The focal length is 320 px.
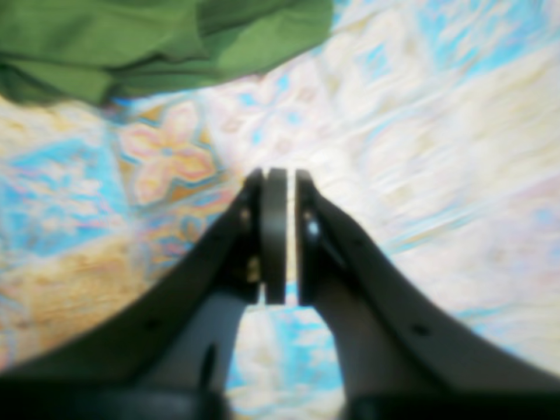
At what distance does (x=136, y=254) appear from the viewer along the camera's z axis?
0.25m

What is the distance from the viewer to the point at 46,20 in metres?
0.25

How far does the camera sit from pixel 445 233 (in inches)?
9.91

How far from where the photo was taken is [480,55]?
25.5 centimetres

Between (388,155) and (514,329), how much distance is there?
172mm

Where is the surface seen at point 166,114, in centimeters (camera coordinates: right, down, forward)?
(-9.0, -7.6, 25.5)

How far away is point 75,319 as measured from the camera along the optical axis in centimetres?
24.2

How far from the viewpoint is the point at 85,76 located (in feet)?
0.82

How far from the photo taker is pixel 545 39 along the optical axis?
0.836ft

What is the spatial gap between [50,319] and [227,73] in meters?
0.23

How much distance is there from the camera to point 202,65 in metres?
0.26

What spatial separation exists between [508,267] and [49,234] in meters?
0.36

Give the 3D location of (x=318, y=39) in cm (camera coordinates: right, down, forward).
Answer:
(3.1, -13.7, 25.8)

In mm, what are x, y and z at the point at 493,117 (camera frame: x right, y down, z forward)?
(172, -75, 254)

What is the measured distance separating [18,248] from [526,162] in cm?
40.3

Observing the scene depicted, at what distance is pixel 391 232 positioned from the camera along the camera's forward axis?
251 millimetres

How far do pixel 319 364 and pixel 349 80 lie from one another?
224 mm

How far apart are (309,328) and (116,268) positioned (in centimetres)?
15.4
